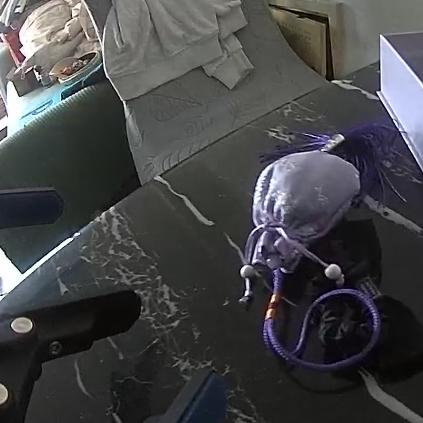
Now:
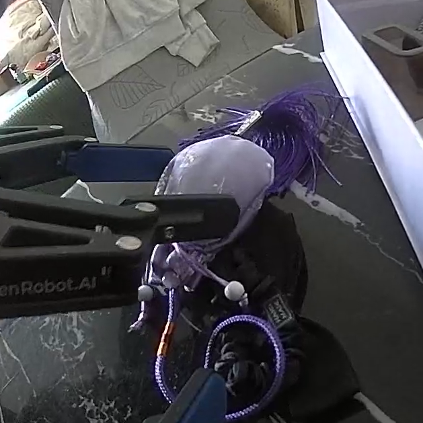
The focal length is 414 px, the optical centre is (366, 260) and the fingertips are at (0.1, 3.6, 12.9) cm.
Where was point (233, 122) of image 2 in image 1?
[308, 143]
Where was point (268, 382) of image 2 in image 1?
[368, 338]
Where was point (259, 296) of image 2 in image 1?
[353, 277]
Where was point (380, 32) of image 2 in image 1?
out of view
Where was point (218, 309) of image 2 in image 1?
[316, 286]
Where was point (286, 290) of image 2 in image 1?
[372, 274]
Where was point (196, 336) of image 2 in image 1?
[289, 308]
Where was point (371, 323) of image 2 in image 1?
out of view
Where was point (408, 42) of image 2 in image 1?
out of view
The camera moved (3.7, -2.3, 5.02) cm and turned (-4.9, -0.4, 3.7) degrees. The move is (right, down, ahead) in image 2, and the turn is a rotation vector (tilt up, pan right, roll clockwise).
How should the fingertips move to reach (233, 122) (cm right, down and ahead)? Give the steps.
Match in image 1: (308, 143)
Lens distortion: too large to triangulate
Depth: about 25.0 cm
Right of the camera: about -8.7 cm
Down from the camera: about -9.0 cm
Offset = (right, down, depth) - fingertips = (-8.7, -9.0, 25.0) - (0.1, 3.6, 12.9) = (-8.8, -12.6, 12.1) cm
If I closed now, would that point be between the fingertips? no
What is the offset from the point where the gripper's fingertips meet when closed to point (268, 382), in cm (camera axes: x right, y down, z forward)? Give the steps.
Match in image 1: (368, 338)
Lens distortion: small
Corrected for the turn = (368, 338) rotated by (4.9, 0.4, -3.7) degrees = (375, 301)
Shift in x = 375 - 268 = 107 px
Pixels from centre = 375 - 366 = 9 px
Depth = (focal length * move right - pixels from centre * move ahead) / shift = (414 * 3.7 - 9 * 5.02) / 107 = (1531.8 - 45.18) / 107 = 1486.62 / 107 = 13.9 cm
Right of the camera: about -3.4 cm
Down from the camera: about 4.3 cm
Offset = (right, down, depth) - fingertips = (-3.4, 4.3, 13.9) - (0.1, 3.6, 12.9) = (-3.5, 0.7, 1.0) cm
If I closed now, would that point be between the fingertips? maybe
